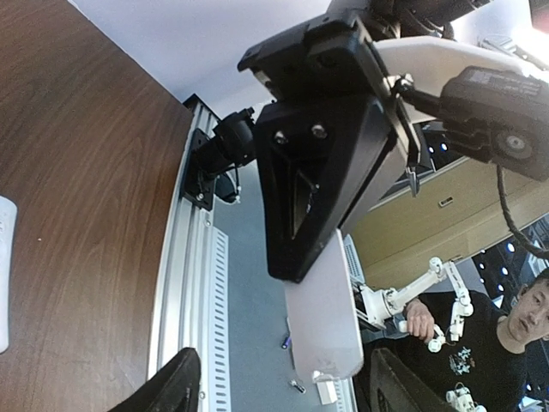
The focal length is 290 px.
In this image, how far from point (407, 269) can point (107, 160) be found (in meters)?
2.635

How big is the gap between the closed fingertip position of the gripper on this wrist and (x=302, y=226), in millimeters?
52

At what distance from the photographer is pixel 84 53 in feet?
1.198

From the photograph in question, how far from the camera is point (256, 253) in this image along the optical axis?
0.569 meters

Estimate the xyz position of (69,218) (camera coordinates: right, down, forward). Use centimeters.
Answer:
(-23.7, 0.4, 26.2)

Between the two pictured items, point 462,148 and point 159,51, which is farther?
point 159,51

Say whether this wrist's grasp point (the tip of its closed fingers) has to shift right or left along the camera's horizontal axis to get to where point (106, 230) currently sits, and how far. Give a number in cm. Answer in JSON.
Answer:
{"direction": "left", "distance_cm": 21.1}

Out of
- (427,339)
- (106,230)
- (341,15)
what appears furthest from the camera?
(427,339)

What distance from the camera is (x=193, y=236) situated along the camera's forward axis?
43.5 cm

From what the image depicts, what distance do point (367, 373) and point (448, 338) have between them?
0.922 ft

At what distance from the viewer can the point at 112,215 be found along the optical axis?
320mm

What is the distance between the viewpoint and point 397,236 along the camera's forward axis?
2.639m

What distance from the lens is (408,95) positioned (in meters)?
0.116

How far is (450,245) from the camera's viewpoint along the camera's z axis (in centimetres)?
232.7

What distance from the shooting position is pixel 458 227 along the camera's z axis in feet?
7.579

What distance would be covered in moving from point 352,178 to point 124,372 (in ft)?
0.950

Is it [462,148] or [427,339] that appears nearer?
[462,148]

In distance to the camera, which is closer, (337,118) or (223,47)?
(337,118)

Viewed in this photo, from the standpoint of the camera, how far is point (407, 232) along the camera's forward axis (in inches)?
102.06

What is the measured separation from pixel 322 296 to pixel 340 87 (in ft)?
0.270

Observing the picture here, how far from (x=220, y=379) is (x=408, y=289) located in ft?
2.742

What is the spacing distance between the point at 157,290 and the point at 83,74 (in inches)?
14.16

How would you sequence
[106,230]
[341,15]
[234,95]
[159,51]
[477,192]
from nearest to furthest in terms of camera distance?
[341,15]
[106,230]
[159,51]
[234,95]
[477,192]

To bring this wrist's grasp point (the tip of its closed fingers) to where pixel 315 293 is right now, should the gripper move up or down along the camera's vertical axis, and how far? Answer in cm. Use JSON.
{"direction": "up", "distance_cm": 2.3}

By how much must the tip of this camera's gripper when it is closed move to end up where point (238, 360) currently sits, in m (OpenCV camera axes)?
(-0.066, 0.161, 0.291)

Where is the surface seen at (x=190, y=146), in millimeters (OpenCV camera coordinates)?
(-179, -134, 537)

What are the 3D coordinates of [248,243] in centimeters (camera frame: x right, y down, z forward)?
(-6.6, 5.6, 56.3)
